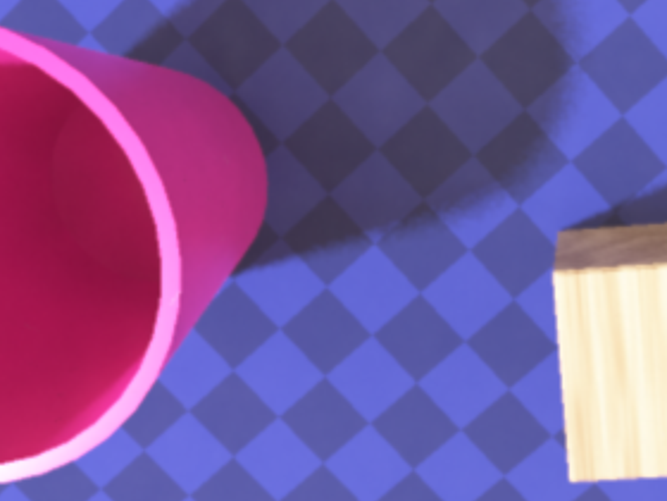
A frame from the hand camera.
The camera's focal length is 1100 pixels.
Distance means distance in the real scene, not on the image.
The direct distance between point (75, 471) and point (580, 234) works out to 5.9 inches.
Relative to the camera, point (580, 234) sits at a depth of 10.2 inches.
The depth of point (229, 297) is 11.4 inches.
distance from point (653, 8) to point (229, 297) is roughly 5.1 inches
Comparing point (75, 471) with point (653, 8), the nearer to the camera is point (653, 8).
